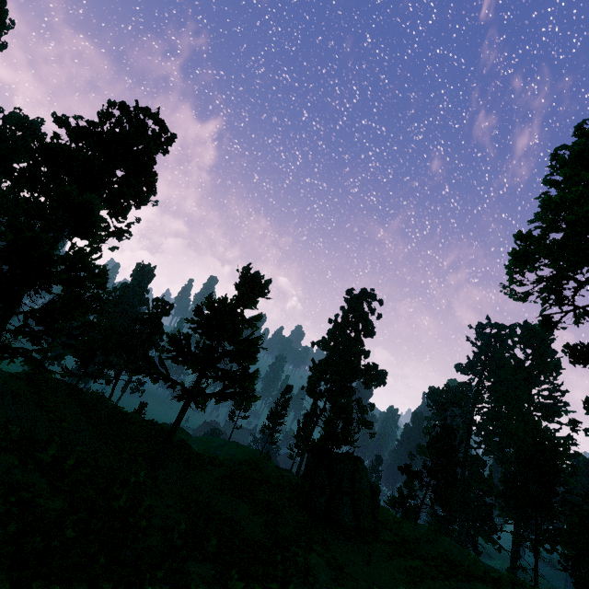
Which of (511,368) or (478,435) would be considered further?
(478,435)

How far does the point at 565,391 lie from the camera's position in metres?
69.9

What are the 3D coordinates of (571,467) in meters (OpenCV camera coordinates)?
(59.53, 37.02, 63.19)

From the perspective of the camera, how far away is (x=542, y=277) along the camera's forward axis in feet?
65.1

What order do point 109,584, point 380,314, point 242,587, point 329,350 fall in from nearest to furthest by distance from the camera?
point 109,584 → point 242,587 → point 329,350 → point 380,314

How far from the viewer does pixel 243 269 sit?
57.5ft

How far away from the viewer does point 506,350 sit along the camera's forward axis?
245 feet

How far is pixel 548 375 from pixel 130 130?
97.6 metres

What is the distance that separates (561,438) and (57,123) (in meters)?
102

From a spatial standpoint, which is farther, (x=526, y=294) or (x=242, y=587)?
(x=526, y=294)

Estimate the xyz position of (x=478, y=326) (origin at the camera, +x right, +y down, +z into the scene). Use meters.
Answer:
(48.98, 8.47, 78.56)

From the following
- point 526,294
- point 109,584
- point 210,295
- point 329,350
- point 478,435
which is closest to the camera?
point 109,584

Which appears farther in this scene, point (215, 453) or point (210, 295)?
point (215, 453)

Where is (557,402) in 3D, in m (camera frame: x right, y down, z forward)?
(62.79, 25.84, 70.38)

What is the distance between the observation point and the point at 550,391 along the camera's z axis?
71875 millimetres

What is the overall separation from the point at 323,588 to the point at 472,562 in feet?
29.3

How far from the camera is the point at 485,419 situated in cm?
6962

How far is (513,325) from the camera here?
247ft

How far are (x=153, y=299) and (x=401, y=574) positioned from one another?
4954cm

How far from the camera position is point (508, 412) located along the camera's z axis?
224 ft

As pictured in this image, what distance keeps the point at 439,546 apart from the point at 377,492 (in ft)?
12.4

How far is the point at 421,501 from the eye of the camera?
45344 millimetres

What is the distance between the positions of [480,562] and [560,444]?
1776 inches
